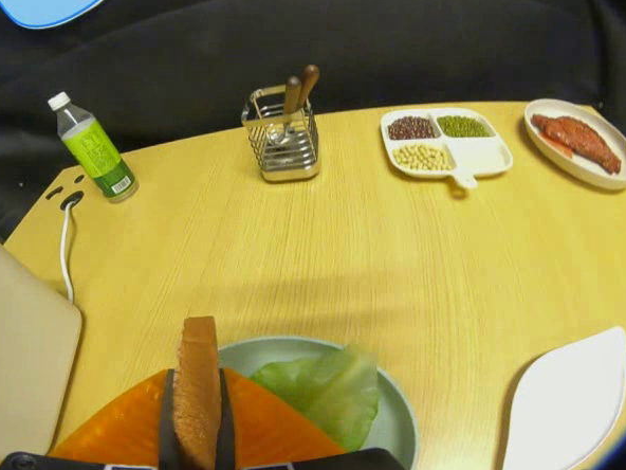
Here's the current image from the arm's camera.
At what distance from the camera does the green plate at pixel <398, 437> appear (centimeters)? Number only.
18.6
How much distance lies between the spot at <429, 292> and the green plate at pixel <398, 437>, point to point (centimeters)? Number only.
13.6
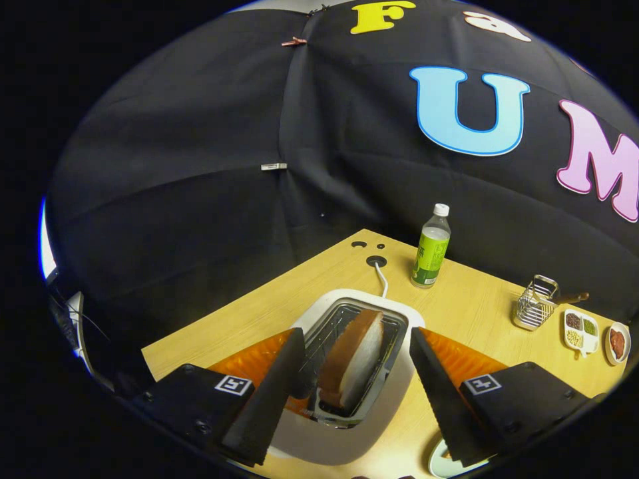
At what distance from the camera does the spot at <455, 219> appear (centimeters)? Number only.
50.6
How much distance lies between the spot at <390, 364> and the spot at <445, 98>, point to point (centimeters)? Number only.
64.1
